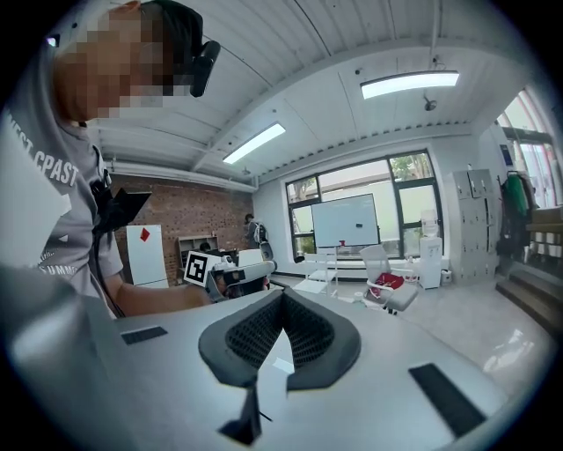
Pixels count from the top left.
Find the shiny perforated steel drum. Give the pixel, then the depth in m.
No shiny perforated steel drum in view.
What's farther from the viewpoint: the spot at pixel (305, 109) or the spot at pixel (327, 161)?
The spot at pixel (327, 161).
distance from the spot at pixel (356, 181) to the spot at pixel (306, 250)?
2.08 m.
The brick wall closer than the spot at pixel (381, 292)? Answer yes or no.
No.
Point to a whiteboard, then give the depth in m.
(346, 221), 2.27 m
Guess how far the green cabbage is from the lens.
Not in the image.
